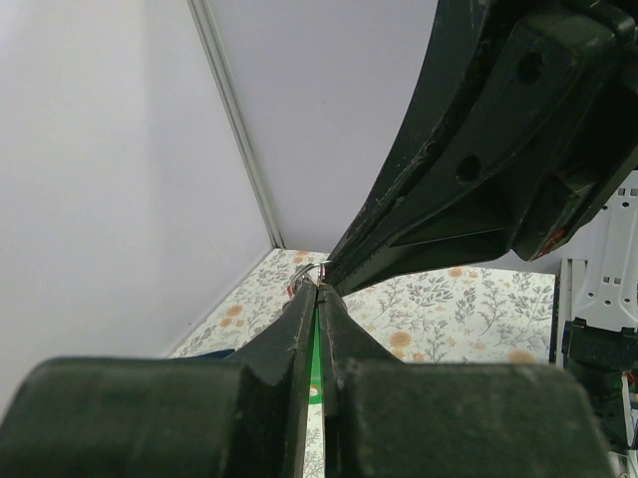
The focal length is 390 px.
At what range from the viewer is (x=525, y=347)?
64.3 cm

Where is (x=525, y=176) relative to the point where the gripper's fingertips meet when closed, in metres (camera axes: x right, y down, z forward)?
(0.072, -0.041, -0.021)

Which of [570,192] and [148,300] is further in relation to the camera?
[148,300]

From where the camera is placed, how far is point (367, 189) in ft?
3.05

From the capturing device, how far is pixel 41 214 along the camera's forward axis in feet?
2.06

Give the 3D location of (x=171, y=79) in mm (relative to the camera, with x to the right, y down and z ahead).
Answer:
(-317, -351, 816)

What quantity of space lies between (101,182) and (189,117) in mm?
259

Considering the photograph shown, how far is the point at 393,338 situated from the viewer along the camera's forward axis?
72.9 cm

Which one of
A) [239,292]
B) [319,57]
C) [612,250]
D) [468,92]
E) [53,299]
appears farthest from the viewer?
[239,292]

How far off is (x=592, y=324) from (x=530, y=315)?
0.24m

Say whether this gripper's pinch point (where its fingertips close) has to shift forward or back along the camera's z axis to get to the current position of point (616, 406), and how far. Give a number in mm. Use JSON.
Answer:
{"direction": "forward", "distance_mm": 365}

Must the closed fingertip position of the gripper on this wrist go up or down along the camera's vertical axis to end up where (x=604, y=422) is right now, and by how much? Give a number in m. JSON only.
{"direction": "down", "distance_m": 0.215}

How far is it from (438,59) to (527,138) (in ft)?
0.13

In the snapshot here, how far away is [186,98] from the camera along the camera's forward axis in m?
0.85

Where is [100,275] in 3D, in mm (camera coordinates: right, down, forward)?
(-413, 57, 717)

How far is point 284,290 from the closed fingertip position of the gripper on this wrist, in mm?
801

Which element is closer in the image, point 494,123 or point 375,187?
point 494,123

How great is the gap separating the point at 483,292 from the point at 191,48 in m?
0.81

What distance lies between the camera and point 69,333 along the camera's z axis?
678mm

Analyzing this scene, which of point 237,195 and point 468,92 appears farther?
point 237,195

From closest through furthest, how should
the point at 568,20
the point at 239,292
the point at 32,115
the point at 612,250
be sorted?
1. the point at 568,20
2. the point at 612,250
3. the point at 32,115
4. the point at 239,292

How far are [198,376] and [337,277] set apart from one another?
125 mm

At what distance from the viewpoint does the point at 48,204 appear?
2.081 ft

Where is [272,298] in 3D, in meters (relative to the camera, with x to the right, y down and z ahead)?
(-0.117, 0.128, 0.927)

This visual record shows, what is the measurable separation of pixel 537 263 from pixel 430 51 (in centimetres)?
81.7

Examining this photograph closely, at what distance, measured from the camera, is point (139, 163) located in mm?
768

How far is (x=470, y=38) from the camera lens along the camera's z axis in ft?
0.35
